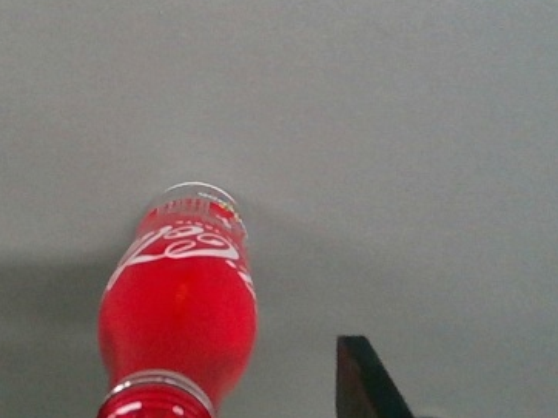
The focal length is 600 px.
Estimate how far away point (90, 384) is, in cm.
31.5
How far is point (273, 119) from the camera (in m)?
0.30
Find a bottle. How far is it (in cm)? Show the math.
Location: (179, 304)
Edge pixels: (99, 343), (248, 357)
Size in the image = √((248 − 99)² + (357 − 343)²) = 150 px
Actual size ≈ 4.4 cm
Depth = focal length × actual size ÷ size in the image = 600 × 4.4 ÷ 150 = 17.6 cm
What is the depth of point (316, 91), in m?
0.29
